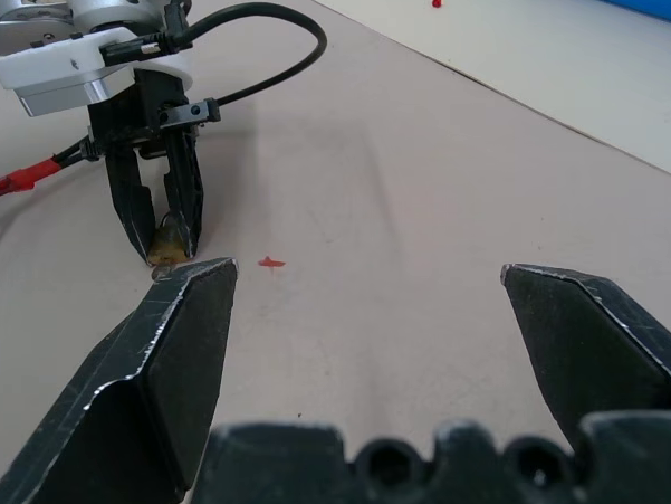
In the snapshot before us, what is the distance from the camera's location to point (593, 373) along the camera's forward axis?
71mm

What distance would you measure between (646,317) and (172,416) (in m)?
0.073

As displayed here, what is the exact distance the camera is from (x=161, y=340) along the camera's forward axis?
6.3cm

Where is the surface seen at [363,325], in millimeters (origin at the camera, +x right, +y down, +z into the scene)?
(14, 38, 229)

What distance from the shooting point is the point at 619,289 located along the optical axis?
0.074 meters

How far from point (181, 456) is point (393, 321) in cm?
17.0

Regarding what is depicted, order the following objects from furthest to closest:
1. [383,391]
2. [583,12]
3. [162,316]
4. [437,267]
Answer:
[583,12] > [437,267] > [383,391] > [162,316]

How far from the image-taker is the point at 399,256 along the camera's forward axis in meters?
0.254

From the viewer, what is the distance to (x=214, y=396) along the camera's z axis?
83mm

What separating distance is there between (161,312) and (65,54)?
0.186 metres

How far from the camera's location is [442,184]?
0.945ft

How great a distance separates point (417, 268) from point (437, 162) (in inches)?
3.67

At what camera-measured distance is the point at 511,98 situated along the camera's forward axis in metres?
0.345

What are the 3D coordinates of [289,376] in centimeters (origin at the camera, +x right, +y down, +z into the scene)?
(-2.2, 6.1, 21.5)

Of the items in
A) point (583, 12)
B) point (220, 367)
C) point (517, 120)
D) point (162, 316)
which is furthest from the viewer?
point (583, 12)

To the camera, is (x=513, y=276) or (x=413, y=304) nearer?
(x=513, y=276)

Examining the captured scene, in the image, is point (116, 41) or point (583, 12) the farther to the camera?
point (583, 12)

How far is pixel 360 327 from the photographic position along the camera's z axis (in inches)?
8.97

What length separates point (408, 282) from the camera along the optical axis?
0.794 ft

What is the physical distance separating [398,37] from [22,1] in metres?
0.304

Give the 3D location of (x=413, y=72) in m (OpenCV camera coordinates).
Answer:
(0.068, -0.156, 0.379)

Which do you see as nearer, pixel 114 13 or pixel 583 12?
pixel 114 13

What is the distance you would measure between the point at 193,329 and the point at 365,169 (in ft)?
0.805
